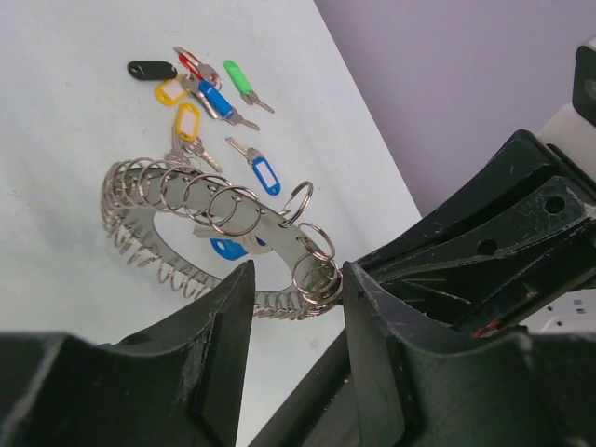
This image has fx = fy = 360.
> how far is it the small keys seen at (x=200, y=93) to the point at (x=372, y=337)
360mm
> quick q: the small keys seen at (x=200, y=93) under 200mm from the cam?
no
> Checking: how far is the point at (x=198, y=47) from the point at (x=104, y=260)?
274mm
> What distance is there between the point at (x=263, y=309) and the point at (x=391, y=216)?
461mm
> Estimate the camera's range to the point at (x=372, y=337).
91mm
